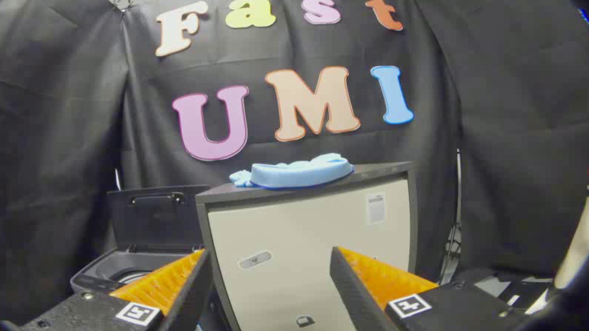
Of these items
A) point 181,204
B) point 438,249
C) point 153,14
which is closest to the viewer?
point 181,204

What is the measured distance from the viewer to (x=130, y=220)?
58.5cm

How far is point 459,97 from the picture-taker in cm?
97.1

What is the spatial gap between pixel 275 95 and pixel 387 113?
0.444m

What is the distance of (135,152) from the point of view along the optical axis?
2.453 ft

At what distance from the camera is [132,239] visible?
1.915ft

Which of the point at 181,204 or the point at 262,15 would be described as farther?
the point at 262,15

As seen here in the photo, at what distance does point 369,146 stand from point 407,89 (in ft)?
1.162

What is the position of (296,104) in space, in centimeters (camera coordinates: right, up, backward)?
(1.0, 24.7, -83.0)

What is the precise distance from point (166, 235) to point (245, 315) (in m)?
0.374

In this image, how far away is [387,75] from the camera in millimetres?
897

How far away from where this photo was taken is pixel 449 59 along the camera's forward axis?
95.0 centimetres

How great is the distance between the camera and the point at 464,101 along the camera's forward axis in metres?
0.953

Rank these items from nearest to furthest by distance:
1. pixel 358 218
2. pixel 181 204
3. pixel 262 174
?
1. pixel 262 174
2. pixel 358 218
3. pixel 181 204

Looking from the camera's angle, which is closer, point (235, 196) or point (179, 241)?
point (235, 196)

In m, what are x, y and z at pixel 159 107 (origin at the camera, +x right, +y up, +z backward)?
(-0.501, 0.244, -0.784)

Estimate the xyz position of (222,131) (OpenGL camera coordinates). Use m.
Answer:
(-0.249, 0.135, -0.810)

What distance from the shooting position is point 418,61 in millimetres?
923

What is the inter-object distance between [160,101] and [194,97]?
0.146 metres

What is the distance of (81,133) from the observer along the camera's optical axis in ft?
1.760

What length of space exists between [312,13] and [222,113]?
653 millimetres

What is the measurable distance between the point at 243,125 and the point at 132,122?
16.89 inches

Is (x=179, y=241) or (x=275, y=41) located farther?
(x=275, y=41)
